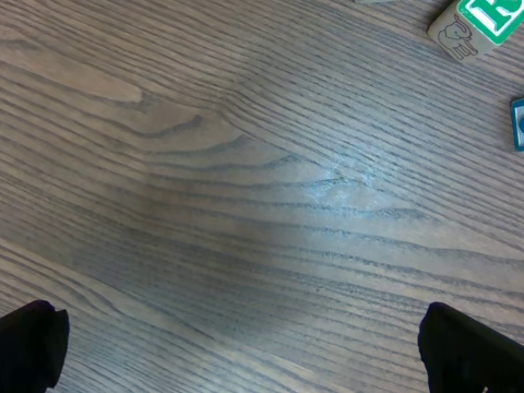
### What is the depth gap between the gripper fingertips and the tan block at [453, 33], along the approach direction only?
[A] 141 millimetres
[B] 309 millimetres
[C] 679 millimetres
A

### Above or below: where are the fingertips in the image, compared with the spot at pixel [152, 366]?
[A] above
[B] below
A

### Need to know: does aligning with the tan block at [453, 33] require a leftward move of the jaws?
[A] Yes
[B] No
B

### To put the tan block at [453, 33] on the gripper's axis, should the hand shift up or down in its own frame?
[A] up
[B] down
A

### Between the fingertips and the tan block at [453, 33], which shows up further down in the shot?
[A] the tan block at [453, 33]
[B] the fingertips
B

